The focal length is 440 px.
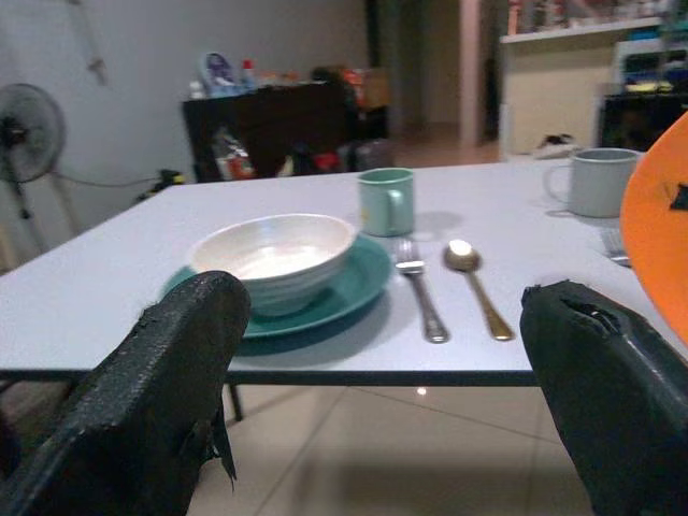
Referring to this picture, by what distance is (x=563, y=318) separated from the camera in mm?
83

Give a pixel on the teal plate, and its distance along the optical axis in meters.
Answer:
[361, 282], 0.438 meters

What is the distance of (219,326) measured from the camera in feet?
0.279

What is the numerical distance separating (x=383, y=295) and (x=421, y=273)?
0.205 feet

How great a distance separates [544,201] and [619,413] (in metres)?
0.662

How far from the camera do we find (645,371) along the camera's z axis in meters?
0.063

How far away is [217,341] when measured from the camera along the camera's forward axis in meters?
0.085

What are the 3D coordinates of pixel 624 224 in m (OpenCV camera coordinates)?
(0.191, -0.025, 0.300)

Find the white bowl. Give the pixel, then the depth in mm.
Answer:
(273, 258), 463 mm

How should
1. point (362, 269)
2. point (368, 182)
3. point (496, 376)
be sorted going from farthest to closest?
point (368, 182) > point (362, 269) > point (496, 376)

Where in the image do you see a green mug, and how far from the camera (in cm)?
(387, 200), 56.7 cm

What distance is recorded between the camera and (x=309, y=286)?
14.88 inches

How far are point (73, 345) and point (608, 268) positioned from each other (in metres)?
0.546

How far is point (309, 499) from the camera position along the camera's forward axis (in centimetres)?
100.4

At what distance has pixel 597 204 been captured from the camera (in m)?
0.581

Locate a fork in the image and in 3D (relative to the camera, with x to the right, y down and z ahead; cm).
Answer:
(418, 290), at (7.4, 3.2, 45.2)

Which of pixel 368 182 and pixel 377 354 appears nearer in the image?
pixel 377 354

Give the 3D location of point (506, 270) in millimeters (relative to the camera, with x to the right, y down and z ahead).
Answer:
(174, 11, 475)

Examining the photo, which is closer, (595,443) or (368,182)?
(595,443)

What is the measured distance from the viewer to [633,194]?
298 millimetres

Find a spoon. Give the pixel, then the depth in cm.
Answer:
(477, 290), 44.2 cm
